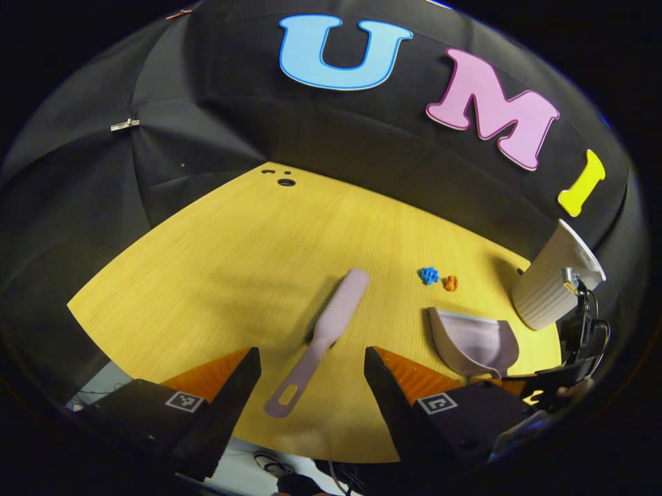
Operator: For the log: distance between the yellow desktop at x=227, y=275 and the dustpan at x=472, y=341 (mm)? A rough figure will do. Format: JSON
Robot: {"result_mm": 435}
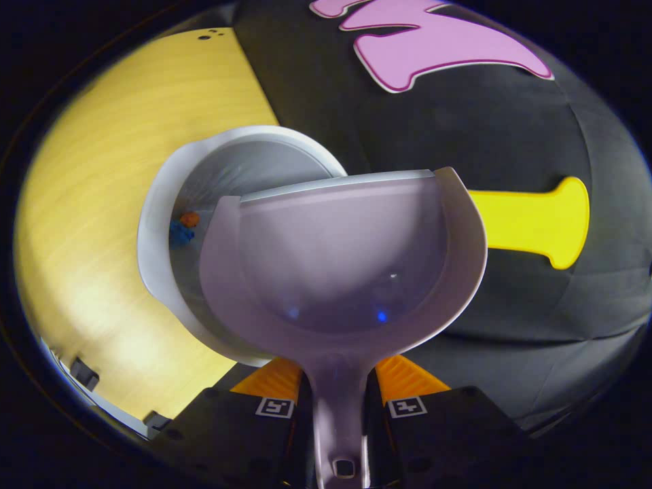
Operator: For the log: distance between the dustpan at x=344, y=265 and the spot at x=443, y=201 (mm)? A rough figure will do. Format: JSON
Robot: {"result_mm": 98}
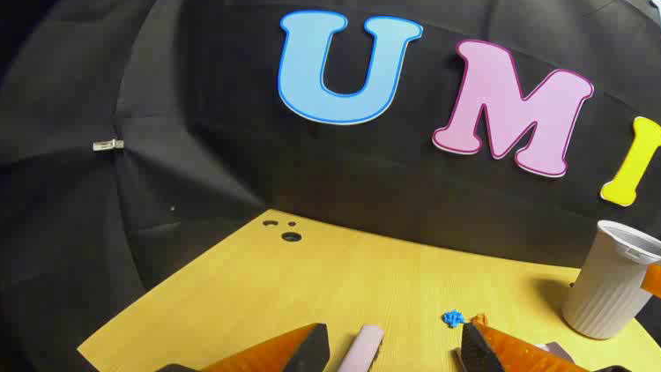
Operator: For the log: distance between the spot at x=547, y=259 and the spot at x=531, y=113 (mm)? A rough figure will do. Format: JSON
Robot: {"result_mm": 463}
